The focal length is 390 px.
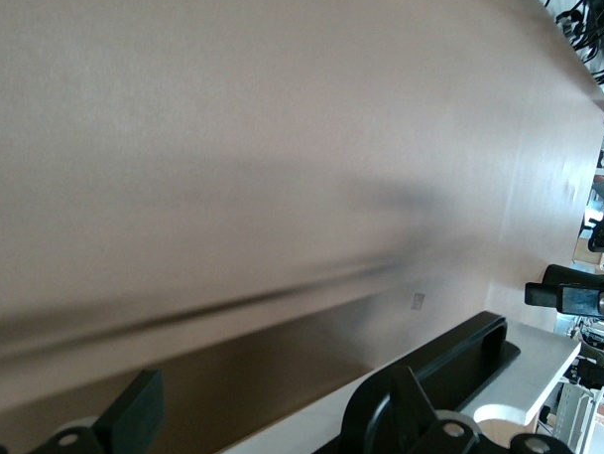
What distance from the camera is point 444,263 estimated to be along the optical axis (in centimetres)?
55.8

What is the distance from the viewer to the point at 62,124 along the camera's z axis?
19.3cm

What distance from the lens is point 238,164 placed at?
272 millimetres

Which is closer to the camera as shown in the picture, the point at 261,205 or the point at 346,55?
the point at 261,205

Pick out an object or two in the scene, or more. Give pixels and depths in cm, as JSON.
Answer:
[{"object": "panel", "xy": [537, 360], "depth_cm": 27.0}]

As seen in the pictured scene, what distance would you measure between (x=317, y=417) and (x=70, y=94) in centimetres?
20.6

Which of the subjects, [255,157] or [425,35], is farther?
[425,35]

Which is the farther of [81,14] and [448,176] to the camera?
[448,176]

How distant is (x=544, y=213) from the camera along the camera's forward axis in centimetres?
91.3

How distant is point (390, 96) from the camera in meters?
0.381

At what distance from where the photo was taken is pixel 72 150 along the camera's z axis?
19.9cm

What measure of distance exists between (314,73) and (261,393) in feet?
0.906

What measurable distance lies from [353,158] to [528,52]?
1.516ft

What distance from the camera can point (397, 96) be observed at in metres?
0.390

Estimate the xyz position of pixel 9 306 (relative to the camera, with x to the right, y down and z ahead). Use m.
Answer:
(-0.148, 0.040, 0.193)

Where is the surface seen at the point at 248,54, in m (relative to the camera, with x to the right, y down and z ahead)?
(-0.036, -0.116, 0.259)

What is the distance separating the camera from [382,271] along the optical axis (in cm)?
44.1

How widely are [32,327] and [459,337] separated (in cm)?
24.6
